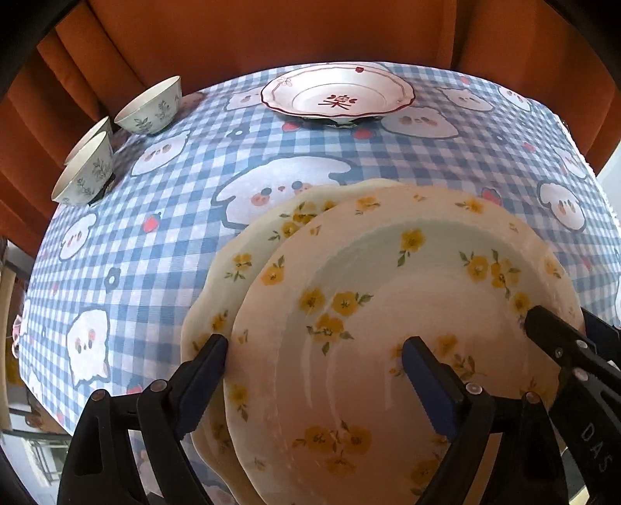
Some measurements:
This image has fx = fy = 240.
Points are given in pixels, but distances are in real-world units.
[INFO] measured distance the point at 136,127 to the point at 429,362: 0.427 m
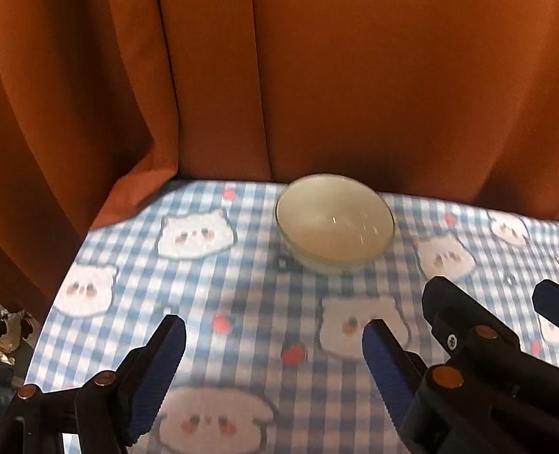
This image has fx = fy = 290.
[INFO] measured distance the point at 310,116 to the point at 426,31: 0.179 m
